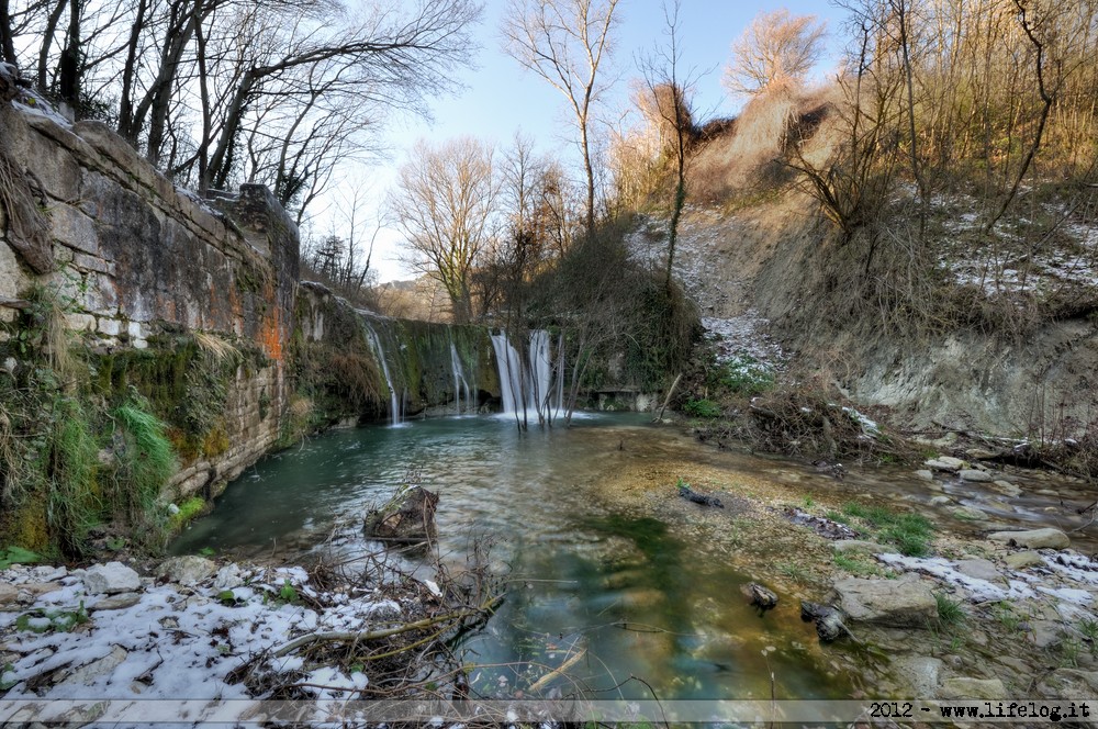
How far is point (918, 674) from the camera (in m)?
2.151
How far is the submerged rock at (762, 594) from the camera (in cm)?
285.9
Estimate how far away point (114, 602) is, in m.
2.031
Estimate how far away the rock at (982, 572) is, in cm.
311.9
